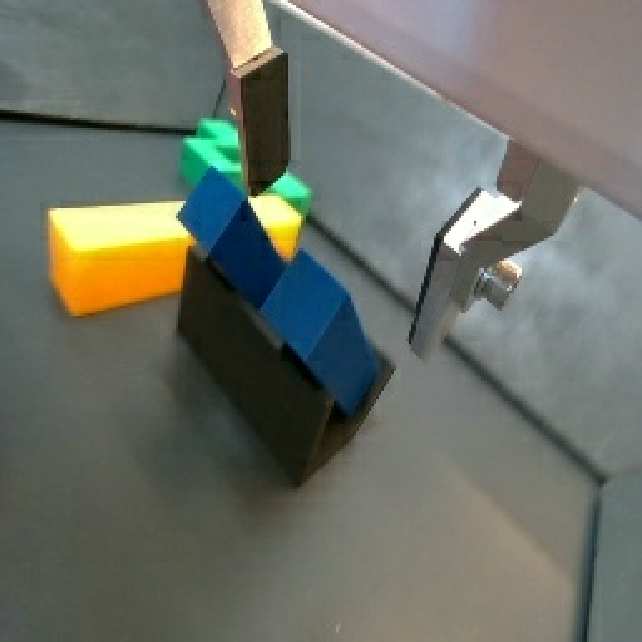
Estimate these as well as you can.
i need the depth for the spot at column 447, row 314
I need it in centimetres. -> The spot at column 447, row 314 sits about 11.4cm away.
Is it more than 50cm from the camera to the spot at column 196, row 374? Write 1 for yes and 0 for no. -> 0
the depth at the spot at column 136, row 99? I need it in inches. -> 18.6in or so.
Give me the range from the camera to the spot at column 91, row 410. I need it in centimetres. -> Depth: 20.3cm.
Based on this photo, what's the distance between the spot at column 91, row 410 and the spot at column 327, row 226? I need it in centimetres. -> approx 31.9cm
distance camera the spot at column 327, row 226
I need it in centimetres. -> Estimated at 46.7cm.
